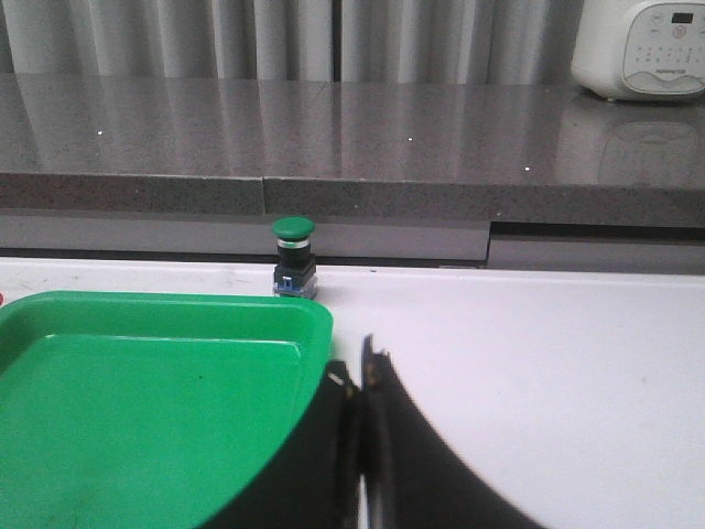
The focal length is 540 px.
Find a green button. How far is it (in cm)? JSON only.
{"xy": [294, 256], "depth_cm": 46.6}
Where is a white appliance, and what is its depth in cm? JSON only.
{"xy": [646, 43], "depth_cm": 77.6}
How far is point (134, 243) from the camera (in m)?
0.57
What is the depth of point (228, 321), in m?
0.43
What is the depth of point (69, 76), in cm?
100.1
